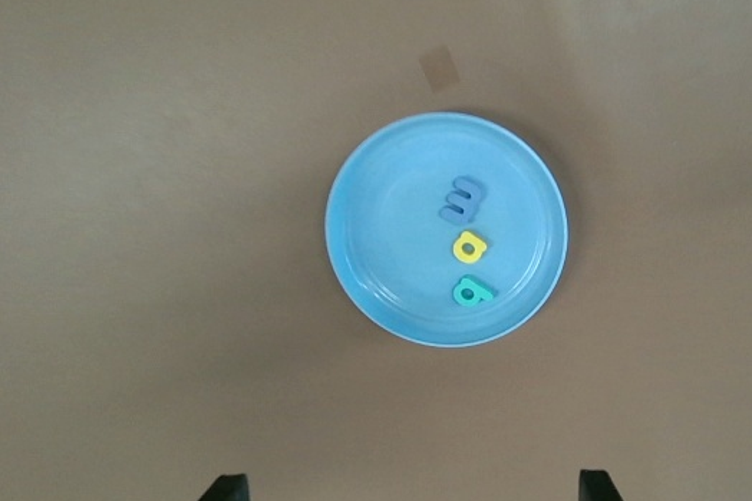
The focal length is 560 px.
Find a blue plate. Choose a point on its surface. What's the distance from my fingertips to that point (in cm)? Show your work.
Where the fingertips would meet: at (417, 482), depth: about 16.4 cm
Blue plate: at (434, 178), depth: about 46.0 cm
Forward = object depth - fingertip depth = 46.0 - 16.4 = 29.6 cm
Right of the fingertips: about -0.5 cm
Down from the fingertips: about -13.9 cm
Distance = sqrt(forward^2 + right^2 + down^2) = sqrt(29.6^2 + (-0.5)^2 + (-13.9)^2) = 32.7 cm
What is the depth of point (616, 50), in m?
0.420
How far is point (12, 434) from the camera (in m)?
0.597
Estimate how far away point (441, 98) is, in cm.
44.2
